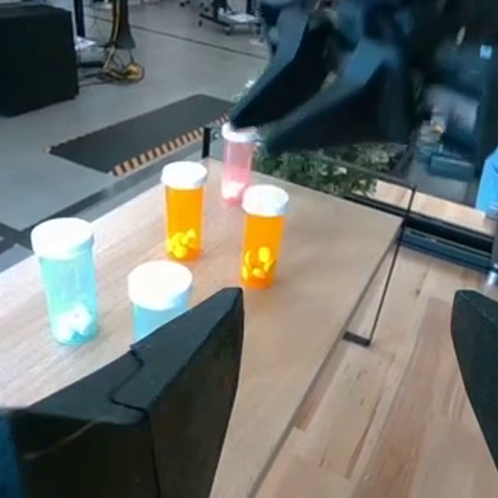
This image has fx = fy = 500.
If I nudge the pink bottle at (x=242, y=157) closer to the white cap at (x=63, y=233), which way does it travel in the photo, left or right?
Answer: left
Suppose the pink bottle at (x=242, y=157) stays put and the white cap at (x=63, y=233) is blown toward it. Would the white cap at (x=63, y=233) drift to the right in the photo?
Answer: yes
Tearing strips off a print of this image starting at its bottom, which of the white cap at (x=63, y=233) or the pink bottle at (x=242, y=157) is torn away first?
Answer: the white cap
Imagine walking toward the camera from a point far beyond both objects along its line of sight. Which would you reach first, the pink bottle at (x=242, y=157) or the white cap at (x=63, y=233)?
Answer: the pink bottle
Suppose the photo is turned upside down. Does the pink bottle at (x=242, y=157) end up nearer the bottom than the white cap at (x=63, y=233)?
Answer: yes
